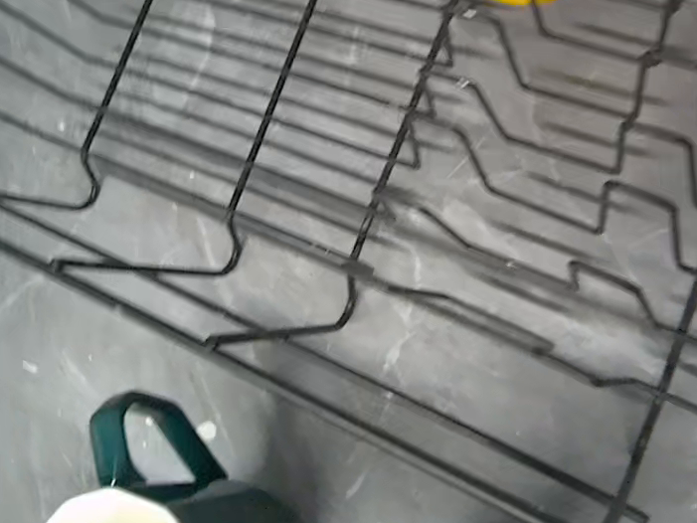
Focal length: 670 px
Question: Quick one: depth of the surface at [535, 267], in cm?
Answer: Close to 31.5 cm.

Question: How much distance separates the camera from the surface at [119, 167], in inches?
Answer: About 16.3 in.

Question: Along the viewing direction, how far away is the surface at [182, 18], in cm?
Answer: Roughly 42.0 cm.

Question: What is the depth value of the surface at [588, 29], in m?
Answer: About 0.325 m.

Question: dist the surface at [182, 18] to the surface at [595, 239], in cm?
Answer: About 27.8 cm.

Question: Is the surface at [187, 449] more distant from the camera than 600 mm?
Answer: no

